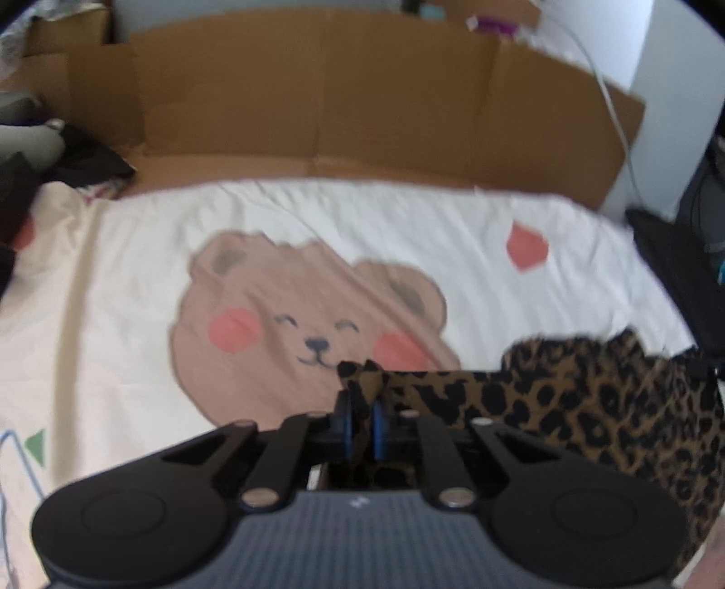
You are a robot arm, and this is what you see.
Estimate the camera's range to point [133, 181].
Around 376mm

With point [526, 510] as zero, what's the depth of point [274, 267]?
Around 209mm

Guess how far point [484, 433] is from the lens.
Around 86mm

